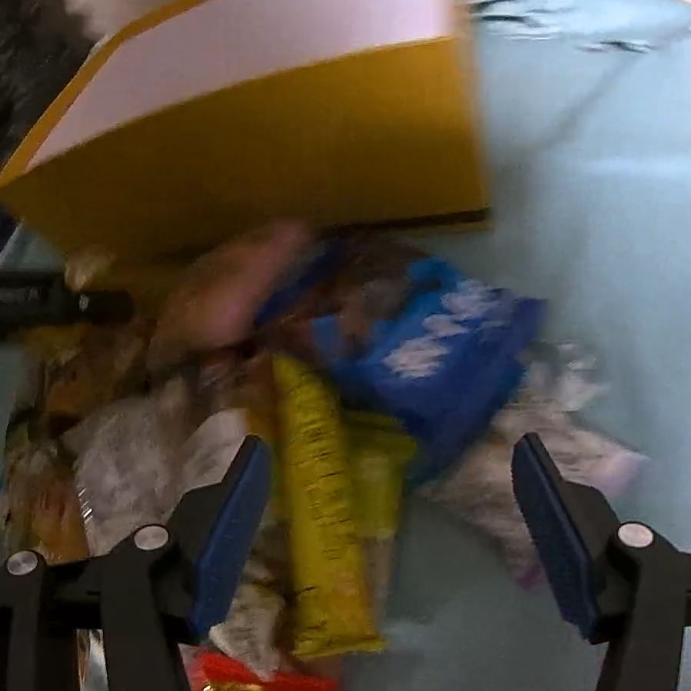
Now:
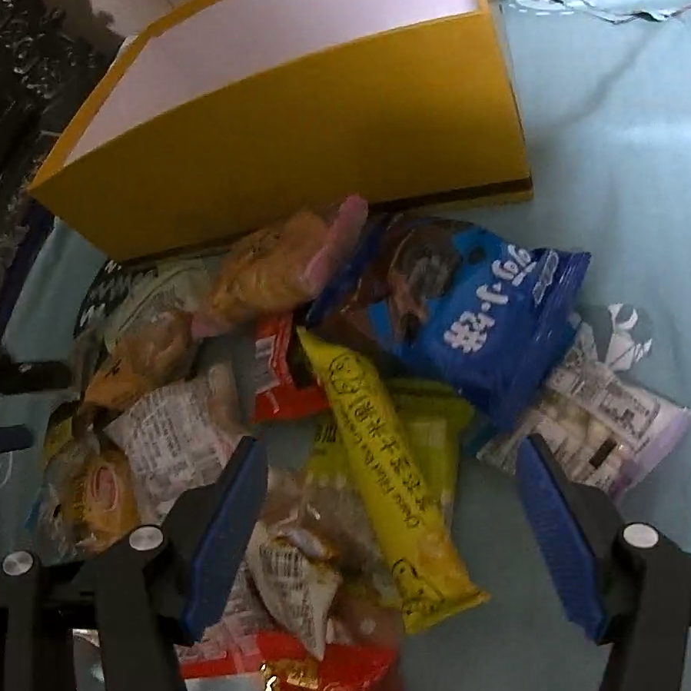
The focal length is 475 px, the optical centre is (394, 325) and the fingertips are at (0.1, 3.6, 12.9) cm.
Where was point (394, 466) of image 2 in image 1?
[330, 496]
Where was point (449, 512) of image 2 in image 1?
[386, 546]
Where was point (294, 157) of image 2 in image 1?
[251, 175]
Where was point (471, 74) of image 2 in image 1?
[433, 101]
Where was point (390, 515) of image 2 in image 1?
[313, 545]
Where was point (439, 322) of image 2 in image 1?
[384, 346]
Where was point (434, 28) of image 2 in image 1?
[401, 51]
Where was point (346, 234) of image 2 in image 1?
[299, 257]
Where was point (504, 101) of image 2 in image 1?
[466, 128]
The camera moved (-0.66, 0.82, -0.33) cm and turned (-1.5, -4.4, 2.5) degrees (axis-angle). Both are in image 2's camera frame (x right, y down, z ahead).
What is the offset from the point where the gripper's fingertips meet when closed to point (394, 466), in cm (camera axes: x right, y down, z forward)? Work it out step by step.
In image 1: (330, 496)
Lens distortion: too large to triangulate
Depth ≈ 17.9 cm
Right of the camera ≈ 0.0 cm
Down from the camera ≈ 5.5 cm
From the fingertips = (right, down, depth) - fingertips = (0.0, 5.5, 17.9) - (0.1, 3.6, 12.9) = (-0.1, 1.9, 5.0) cm
Between the fingers? no
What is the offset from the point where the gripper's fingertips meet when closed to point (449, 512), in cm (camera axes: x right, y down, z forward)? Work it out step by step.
In image 1: (386, 546)
Lens distortion: too large to triangulate
Depth ≈ 18.7 cm
Right of the camera ≈ 2.3 cm
Down from the camera ≈ 7.8 cm
From the fingertips = (right, down, depth) - fingertips = (2.3, 7.8, 18.7) - (0.1, 3.6, 12.9) = (2.2, 4.2, 5.8) cm
Between the fingers? no
